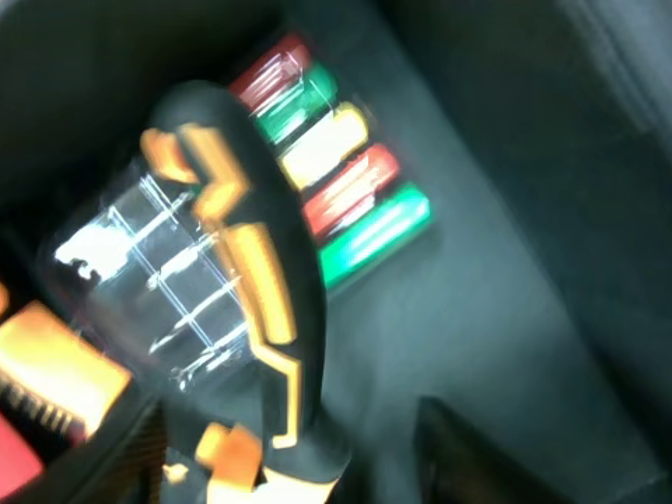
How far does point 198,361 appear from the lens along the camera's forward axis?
0.15 meters

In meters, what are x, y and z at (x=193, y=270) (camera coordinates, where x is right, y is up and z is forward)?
(-0.047, -0.006, 0.147)

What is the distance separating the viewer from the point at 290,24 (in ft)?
0.47

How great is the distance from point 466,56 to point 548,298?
82mm

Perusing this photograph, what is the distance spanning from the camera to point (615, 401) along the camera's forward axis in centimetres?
15.7

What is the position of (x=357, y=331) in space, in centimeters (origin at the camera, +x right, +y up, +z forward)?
(0.7, -2.7, 15.5)

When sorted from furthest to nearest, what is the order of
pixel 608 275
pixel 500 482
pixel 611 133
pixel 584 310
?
1. pixel 584 310
2. pixel 608 275
3. pixel 611 133
4. pixel 500 482

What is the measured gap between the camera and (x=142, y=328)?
151 mm

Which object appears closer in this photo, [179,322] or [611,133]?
[611,133]

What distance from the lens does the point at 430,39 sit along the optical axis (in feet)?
0.41

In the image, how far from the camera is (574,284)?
0.453 ft

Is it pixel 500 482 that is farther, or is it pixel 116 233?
pixel 116 233

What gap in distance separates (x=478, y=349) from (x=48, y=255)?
149 millimetres

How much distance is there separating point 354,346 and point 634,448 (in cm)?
9.7

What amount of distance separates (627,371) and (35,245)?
19.2 cm

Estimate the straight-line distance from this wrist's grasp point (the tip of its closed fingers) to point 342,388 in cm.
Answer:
6.5

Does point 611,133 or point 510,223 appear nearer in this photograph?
point 611,133

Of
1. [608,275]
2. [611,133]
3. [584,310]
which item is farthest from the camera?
[584,310]

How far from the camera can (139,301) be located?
0.15m

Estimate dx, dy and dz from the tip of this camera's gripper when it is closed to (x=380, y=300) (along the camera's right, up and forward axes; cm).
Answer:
(2.4, 1.8, 5.9)

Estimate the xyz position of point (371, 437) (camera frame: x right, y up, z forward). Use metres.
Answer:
(0.012, -0.064, 0.159)

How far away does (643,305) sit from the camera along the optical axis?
0.11 meters

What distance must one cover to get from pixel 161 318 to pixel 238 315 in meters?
0.03

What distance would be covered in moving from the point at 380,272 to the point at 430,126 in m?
0.05

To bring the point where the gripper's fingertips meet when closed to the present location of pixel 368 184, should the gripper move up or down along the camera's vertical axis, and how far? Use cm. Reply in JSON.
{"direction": "up", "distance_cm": 5.5}

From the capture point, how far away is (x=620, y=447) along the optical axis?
0.520 ft

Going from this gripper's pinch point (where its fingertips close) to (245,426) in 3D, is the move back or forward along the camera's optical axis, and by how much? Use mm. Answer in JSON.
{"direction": "forward", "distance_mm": 64}
